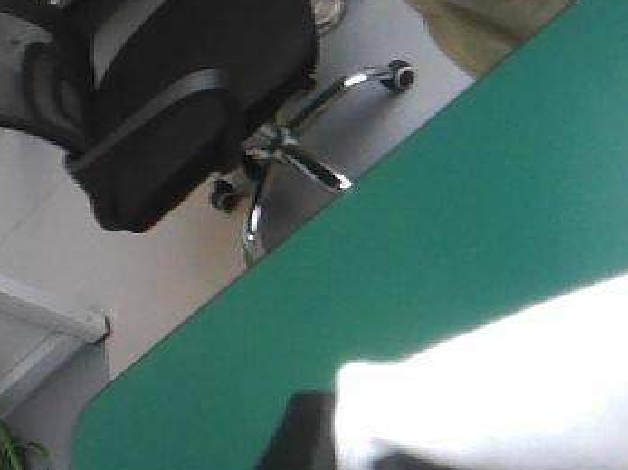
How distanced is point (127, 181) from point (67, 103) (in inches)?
9.43

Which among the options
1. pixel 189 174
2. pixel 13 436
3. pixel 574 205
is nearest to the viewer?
pixel 574 205

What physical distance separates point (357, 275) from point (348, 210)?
0.05 metres

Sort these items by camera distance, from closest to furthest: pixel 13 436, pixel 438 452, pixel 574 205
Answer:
pixel 438 452, pixel 574 205, pixel 13 436

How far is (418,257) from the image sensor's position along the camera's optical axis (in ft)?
1.72

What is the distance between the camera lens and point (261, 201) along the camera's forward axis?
6.611 feet

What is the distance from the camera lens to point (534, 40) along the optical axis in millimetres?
536

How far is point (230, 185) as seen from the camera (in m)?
2.26

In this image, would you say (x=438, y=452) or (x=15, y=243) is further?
(x=15, y=243)

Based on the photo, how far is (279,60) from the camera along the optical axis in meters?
1.53

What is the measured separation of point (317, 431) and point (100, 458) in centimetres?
58.9

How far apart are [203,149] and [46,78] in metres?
0.43

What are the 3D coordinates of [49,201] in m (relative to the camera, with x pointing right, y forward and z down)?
(-0.842, 2.907, -0.108)

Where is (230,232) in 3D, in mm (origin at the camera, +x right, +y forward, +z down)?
(-204, 2208, -7)

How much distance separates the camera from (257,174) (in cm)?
214.4

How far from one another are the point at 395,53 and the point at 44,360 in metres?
1.20

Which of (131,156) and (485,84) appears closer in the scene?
(485,84)

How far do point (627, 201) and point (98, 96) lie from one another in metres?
1.61

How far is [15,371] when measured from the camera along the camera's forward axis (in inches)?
93.25

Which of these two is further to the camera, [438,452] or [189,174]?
[189,174]

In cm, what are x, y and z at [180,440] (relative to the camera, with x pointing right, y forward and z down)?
(-8.9, 60.3, 13.7)

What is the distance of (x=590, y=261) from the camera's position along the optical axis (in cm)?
44.6

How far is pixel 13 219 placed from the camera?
3011mm
